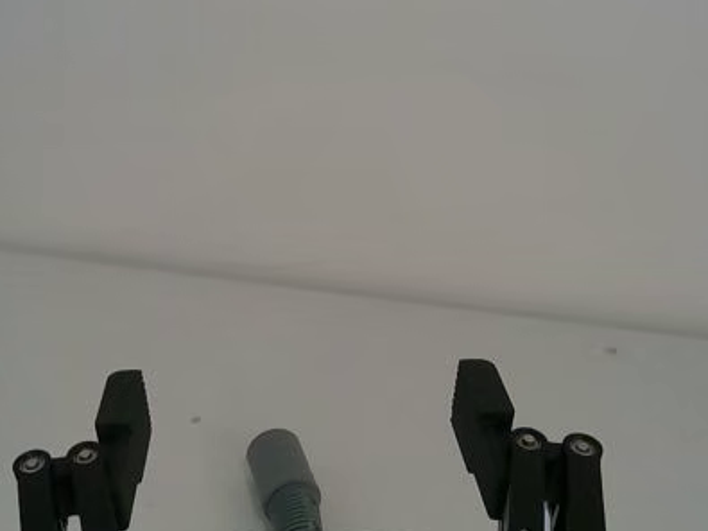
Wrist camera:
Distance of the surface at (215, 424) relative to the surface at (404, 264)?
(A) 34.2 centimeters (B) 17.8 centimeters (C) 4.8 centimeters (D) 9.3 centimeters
B

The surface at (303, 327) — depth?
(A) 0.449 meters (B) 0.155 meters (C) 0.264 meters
A

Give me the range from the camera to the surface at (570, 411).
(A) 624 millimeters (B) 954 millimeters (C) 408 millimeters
C

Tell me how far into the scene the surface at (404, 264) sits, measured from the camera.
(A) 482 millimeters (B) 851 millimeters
A

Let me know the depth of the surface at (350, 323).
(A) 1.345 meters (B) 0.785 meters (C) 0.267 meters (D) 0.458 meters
D

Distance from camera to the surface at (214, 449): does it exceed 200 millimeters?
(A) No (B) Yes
B

